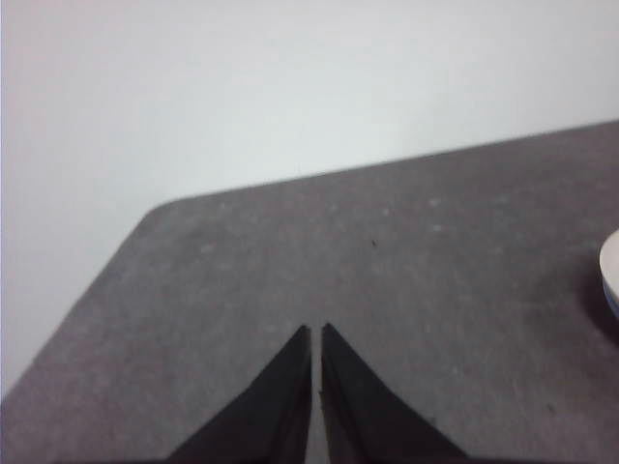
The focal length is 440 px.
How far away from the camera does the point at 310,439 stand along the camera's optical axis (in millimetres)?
287

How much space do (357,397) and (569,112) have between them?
0.791 metres

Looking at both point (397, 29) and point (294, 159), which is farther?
point (294, 159)

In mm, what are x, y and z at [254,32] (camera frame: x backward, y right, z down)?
(-648, -91, -294)

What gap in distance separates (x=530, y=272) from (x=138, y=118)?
0.595 metres

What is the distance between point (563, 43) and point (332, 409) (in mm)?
760

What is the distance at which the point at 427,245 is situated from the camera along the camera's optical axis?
18.91 inches

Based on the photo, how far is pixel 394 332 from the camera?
0.365 meters

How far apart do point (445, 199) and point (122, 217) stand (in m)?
0.534

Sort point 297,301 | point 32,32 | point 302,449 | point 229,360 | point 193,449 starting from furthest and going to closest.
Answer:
point 32,32
point 297,301
point 229,360
point 302,449
point 193,449

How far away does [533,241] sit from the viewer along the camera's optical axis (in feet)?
1.484

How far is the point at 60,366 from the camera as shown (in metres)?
0.401

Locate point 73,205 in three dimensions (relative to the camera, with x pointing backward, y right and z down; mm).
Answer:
(-743, -408, -46)

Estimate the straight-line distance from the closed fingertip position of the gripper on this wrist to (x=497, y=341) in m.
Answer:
0.259

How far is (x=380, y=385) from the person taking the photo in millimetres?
89

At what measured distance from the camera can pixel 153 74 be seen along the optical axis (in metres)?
0.667

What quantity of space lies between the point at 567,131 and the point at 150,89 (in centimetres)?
67.2

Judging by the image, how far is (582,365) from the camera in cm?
30.2

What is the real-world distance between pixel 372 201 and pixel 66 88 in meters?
0.493

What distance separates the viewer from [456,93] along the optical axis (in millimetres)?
697

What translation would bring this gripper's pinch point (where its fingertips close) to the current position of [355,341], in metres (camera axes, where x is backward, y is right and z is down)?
(-0.239, 0.031, 0.060)

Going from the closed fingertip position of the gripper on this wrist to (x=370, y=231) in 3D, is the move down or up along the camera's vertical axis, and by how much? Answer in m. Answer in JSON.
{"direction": "up", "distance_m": 0.031}

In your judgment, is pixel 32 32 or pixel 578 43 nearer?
pixel 32 32

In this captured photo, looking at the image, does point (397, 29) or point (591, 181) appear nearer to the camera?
point (591, 181)

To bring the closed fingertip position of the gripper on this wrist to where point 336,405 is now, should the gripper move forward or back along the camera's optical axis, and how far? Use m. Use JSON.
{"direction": "back", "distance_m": 0.031}

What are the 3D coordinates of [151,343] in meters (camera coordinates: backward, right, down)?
(-0.408, -0.153, 0.103)

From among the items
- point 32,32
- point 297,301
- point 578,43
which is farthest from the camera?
point 578,43
